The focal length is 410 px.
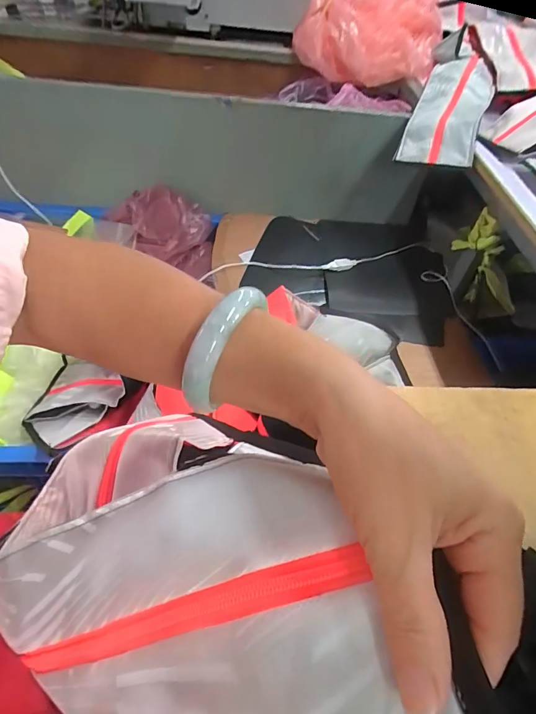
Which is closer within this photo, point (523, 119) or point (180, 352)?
point (180, 352)

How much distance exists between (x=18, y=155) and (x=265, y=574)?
49.31 inches

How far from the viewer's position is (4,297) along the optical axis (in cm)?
21.9

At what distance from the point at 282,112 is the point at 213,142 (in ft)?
0.62

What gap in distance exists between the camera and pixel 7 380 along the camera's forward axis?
25.66 inches

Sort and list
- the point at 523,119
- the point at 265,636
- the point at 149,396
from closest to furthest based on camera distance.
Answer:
the point at 265,636 < the point at 149,396 < the point at 523,119

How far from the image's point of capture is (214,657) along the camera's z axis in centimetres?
17.1

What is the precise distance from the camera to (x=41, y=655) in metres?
0.23

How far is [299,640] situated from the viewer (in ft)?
0.53

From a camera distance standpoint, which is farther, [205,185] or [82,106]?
[205,185]

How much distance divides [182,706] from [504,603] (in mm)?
140

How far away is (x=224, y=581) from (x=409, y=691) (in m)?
0.08

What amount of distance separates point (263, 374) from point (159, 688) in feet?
0.49

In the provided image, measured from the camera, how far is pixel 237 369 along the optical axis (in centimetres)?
19.4

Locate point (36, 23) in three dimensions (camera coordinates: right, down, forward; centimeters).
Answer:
(-61.3, -88.2, 108.2)

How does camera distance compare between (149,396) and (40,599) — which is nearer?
(40,599)

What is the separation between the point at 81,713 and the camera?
21.8 cm

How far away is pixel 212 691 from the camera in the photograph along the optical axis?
167mm

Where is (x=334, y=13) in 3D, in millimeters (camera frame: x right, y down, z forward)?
(193, -1007, 1197)

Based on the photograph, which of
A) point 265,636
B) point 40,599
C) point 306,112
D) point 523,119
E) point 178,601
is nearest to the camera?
point 265,636

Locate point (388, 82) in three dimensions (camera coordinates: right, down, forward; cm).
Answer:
(31.0, -70.8, 105.2)

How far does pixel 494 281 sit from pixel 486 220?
11.1 cm

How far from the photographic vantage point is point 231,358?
195 millimetres
